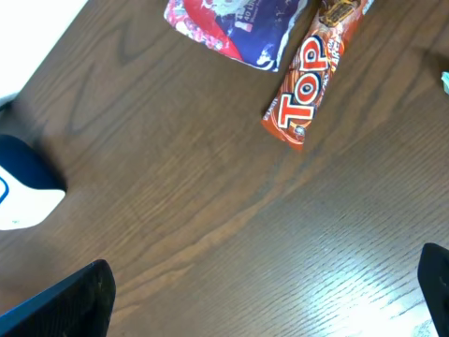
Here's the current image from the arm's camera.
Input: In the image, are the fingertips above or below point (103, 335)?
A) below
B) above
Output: B)
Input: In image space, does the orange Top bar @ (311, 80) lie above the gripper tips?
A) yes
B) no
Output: A)
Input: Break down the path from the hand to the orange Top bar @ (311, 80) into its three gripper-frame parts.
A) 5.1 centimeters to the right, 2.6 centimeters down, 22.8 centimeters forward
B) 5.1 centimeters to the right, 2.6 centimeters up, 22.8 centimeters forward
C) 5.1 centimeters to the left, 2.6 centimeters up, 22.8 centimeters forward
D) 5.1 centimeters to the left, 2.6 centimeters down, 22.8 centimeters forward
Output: B)
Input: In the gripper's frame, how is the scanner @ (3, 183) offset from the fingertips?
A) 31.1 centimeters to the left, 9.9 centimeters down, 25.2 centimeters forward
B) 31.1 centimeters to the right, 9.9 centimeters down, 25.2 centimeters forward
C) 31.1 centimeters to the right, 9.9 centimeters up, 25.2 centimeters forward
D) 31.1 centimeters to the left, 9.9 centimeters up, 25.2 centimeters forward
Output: A)
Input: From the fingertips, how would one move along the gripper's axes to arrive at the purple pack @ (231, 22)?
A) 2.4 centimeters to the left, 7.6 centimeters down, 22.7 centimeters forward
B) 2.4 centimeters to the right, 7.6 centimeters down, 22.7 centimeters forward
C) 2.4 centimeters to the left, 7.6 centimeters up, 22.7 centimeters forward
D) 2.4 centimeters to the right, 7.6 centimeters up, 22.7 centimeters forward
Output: C)
